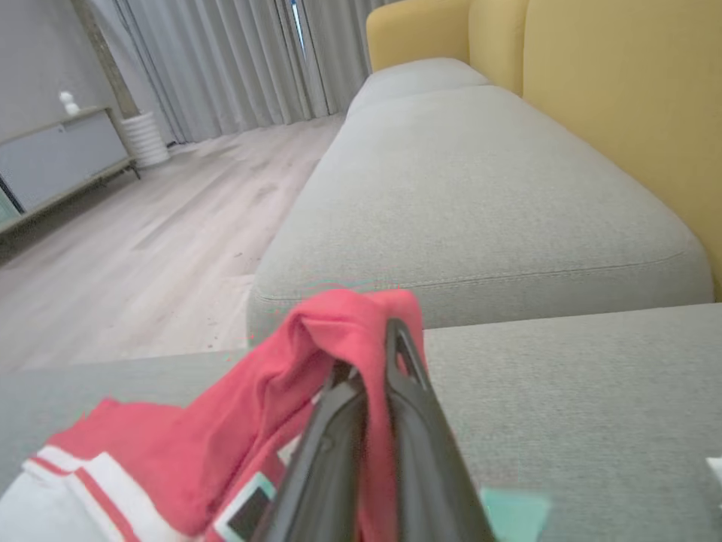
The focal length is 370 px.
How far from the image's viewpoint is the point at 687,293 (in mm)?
377

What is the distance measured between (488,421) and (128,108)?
3383mm

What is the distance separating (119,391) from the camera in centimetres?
30.3

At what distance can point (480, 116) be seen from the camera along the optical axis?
86.5 centimetres

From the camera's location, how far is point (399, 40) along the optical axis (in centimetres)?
226.6

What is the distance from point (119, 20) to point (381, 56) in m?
2.252

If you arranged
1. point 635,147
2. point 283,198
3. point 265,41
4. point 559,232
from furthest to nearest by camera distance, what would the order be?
point 265,41 → point 283,198 → point 635,147 → point 559,232

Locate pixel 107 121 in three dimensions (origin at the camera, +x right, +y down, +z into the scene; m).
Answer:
(-1.600, -0.940, 2.431)

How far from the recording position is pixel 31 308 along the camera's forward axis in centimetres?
132.5

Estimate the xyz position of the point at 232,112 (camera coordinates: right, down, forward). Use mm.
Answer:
(-1123, -1383, 3398)

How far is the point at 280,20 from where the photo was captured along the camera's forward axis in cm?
300.0

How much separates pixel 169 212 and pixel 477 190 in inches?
70.64

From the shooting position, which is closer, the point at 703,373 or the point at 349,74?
the point at 703,373

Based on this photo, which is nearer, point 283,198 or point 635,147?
point 635,147

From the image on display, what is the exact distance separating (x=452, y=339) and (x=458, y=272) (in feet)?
0.474

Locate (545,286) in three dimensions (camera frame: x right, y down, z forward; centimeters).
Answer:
(19.7, 1.6, 38.8)

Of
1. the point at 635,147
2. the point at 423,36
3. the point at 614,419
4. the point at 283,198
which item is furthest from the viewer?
the point at 423,36

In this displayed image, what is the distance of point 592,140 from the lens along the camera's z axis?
2.337ft

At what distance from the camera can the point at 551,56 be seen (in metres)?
0.936

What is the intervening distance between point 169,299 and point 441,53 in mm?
2019

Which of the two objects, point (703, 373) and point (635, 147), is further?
point (635, 147)

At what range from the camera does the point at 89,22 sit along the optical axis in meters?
2.556

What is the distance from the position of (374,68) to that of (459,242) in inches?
93.30
